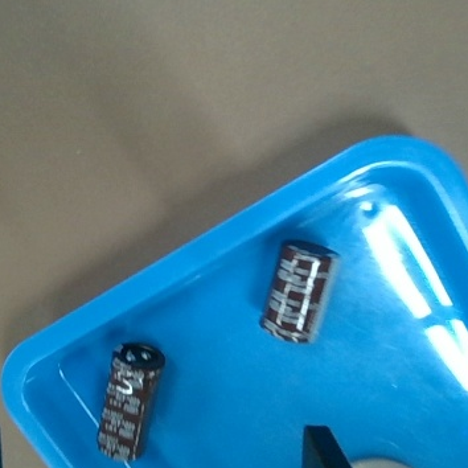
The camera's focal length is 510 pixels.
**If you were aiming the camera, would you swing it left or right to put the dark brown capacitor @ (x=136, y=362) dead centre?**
Left

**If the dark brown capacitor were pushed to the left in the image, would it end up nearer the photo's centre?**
No

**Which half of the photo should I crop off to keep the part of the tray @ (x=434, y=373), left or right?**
Left

